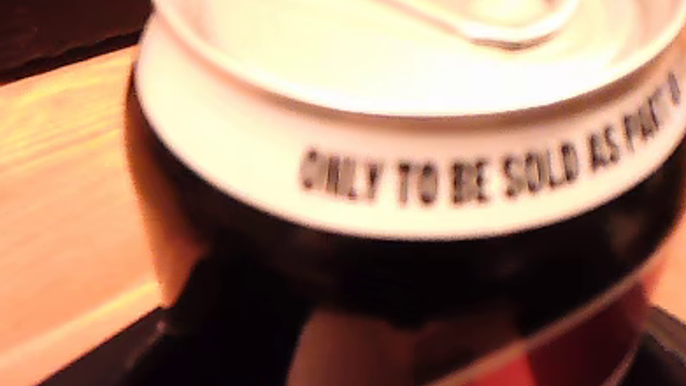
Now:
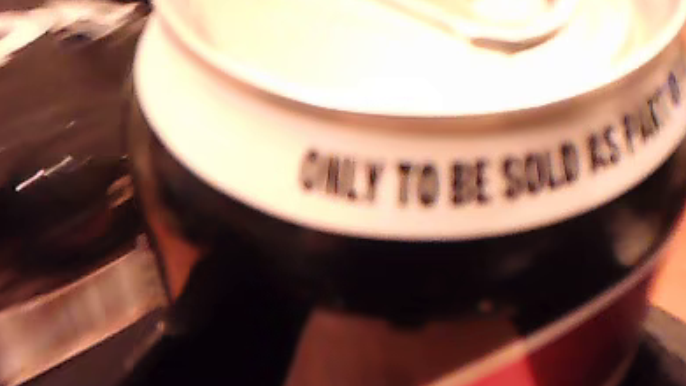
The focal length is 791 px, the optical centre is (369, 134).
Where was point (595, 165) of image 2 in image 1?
moved
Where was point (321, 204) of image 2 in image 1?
moved
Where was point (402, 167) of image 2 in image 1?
moved
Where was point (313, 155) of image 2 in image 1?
moved
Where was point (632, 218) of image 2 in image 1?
on the gripper
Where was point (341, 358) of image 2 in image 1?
moved
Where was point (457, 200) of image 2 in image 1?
moved
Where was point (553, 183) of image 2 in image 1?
moved
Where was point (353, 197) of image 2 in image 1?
moved
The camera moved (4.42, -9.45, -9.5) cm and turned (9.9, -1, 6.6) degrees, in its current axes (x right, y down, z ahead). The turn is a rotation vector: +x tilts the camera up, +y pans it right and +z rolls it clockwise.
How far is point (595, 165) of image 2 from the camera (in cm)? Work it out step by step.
Match in image 1: it moved, so can't triangulate
Depth ≈ 6.8 cm
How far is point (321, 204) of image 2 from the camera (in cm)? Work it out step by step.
Match in image 1: it moved, so can't triangulate
Depth ≈ 6.4 cm
